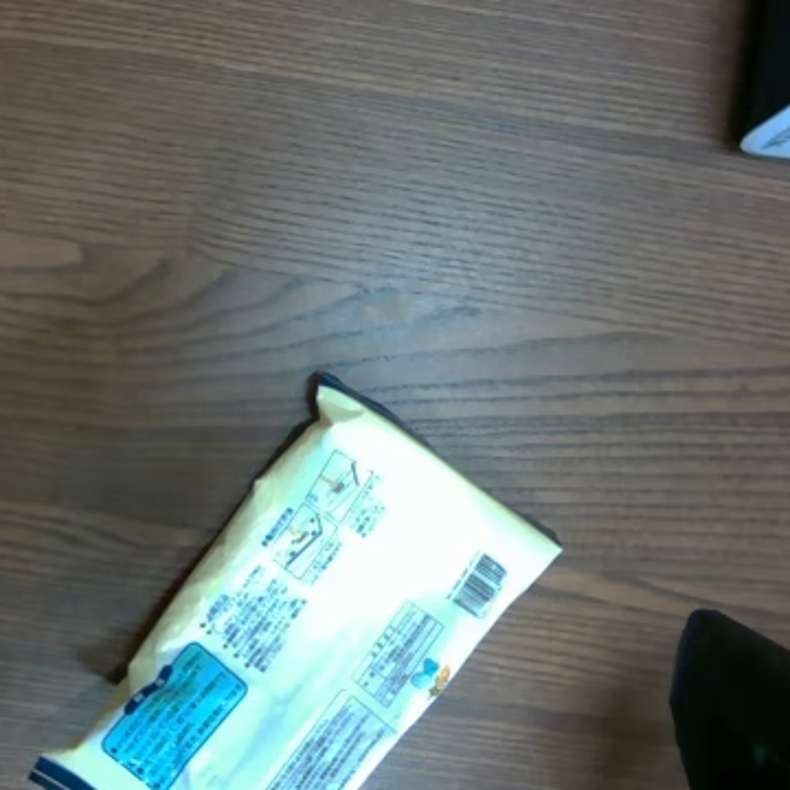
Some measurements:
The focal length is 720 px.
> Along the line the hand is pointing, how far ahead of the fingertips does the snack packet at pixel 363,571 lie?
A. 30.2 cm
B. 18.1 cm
B.
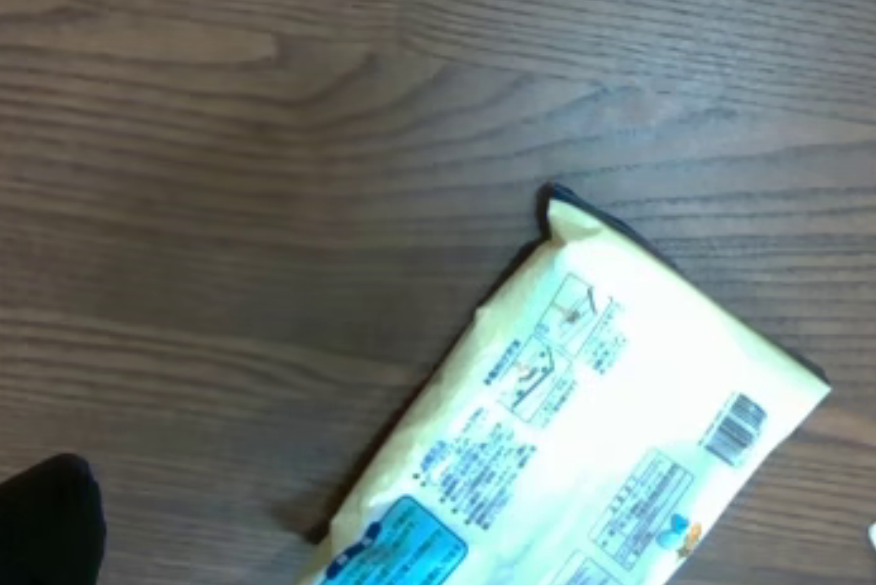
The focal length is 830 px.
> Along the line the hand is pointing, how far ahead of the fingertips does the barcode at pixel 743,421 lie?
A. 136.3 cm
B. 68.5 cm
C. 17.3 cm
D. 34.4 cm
C.
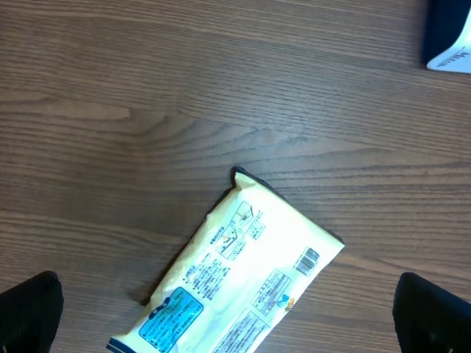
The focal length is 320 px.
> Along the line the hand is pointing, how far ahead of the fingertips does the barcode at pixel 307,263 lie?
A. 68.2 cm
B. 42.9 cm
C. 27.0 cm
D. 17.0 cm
D.
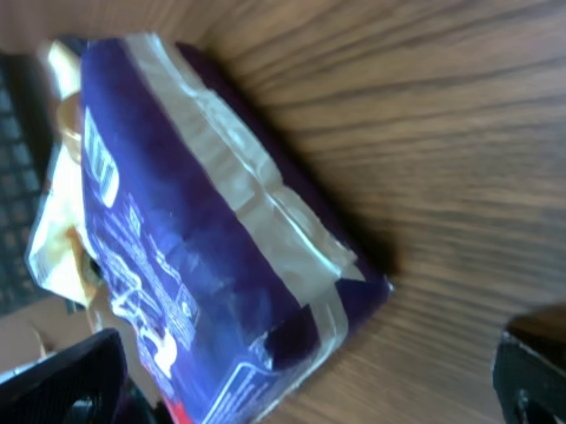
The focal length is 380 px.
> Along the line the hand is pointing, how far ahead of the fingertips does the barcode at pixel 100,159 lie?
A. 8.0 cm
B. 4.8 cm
B.
